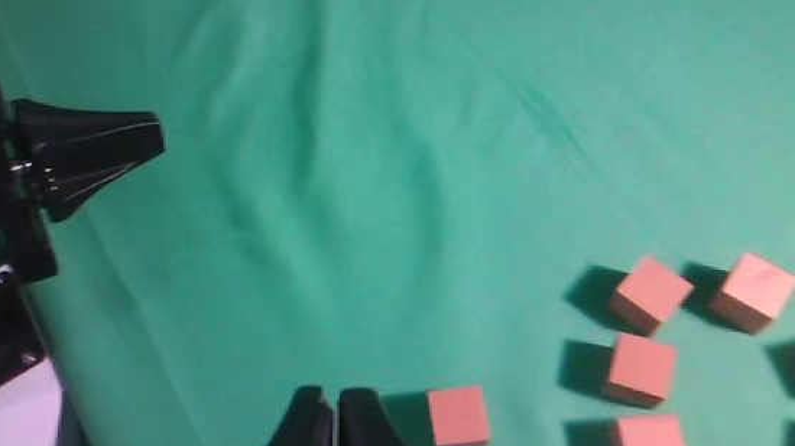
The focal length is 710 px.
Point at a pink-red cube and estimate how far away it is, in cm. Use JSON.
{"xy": [758, 287], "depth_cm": 40.1}
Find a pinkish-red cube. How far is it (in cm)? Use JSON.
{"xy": [639, 381], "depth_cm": 38.5}
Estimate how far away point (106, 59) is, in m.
0.59
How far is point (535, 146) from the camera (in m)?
0.49
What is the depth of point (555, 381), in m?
0.42
